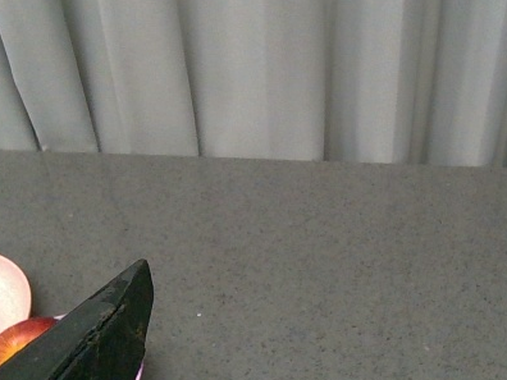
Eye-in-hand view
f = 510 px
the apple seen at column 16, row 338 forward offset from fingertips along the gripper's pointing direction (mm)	145
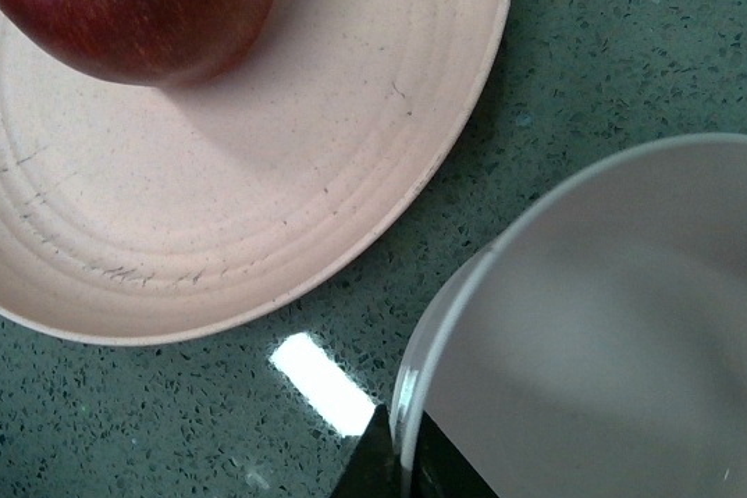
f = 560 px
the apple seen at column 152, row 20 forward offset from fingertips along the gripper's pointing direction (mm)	78
